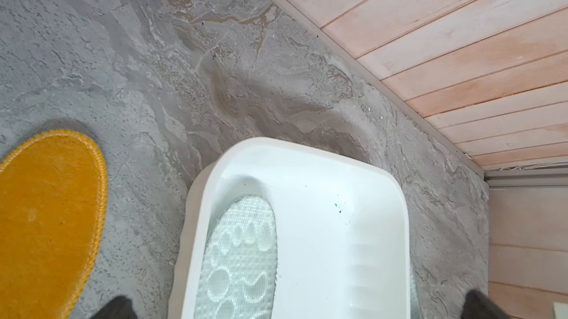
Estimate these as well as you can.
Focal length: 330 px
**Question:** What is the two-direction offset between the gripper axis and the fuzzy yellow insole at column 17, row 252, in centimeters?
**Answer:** Left: 17.6 centimeters, down: 7.1 centimeters

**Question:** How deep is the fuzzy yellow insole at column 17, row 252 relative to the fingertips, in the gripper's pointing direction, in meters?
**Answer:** 0.085 meters

